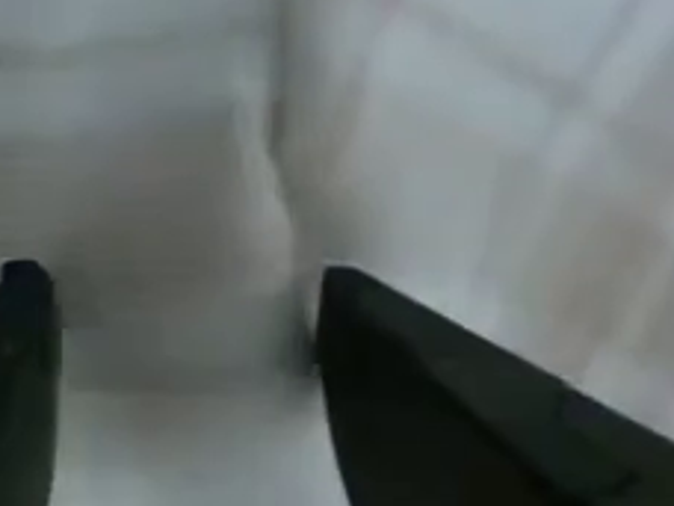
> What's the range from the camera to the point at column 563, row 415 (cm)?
7.7
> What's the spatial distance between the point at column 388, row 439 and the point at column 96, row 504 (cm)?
5.7
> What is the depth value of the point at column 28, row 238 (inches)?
5.1
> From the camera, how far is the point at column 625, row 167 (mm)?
158
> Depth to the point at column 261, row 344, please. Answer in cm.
13.5
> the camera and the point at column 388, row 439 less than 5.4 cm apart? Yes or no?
No
